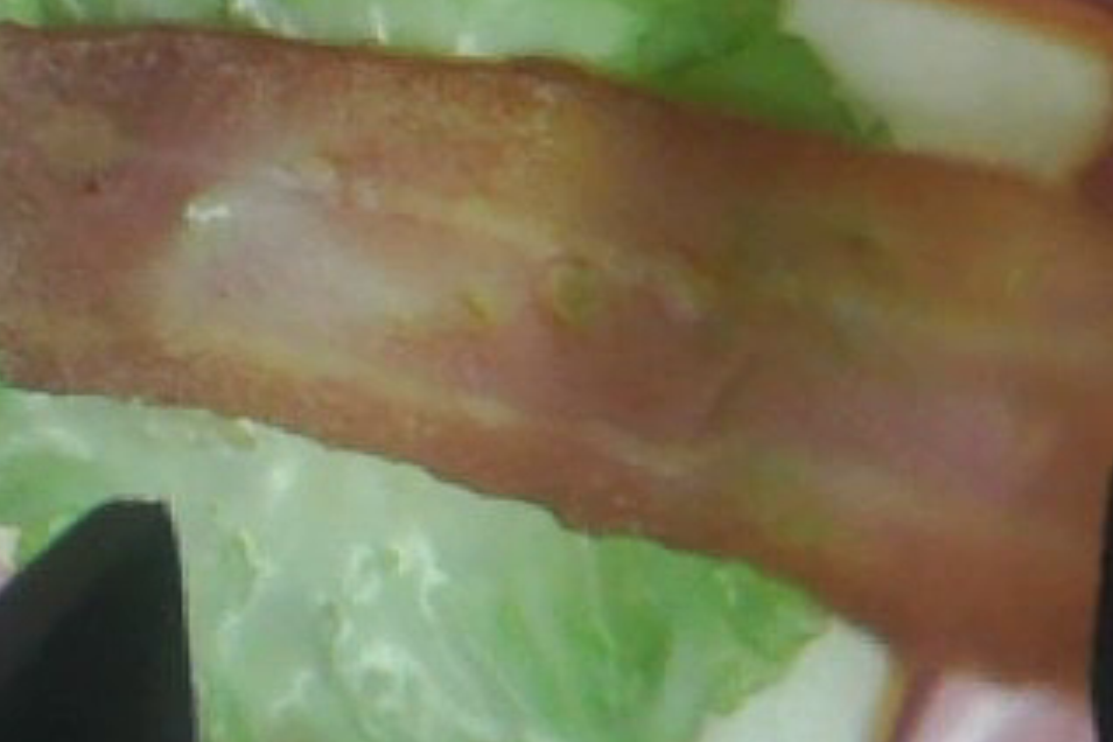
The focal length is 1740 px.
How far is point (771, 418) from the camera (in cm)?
16.4
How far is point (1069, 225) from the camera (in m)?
0.160
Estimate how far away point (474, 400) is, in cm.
17.3
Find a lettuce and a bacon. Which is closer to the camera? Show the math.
Lettuce: at (404, 631), depth ~ 18.3 cm
Bacon: at (855, 369), depth ~ 16.2 cm
Compare the depths: 16.2 < 18.3
Closer to the camera: bacon
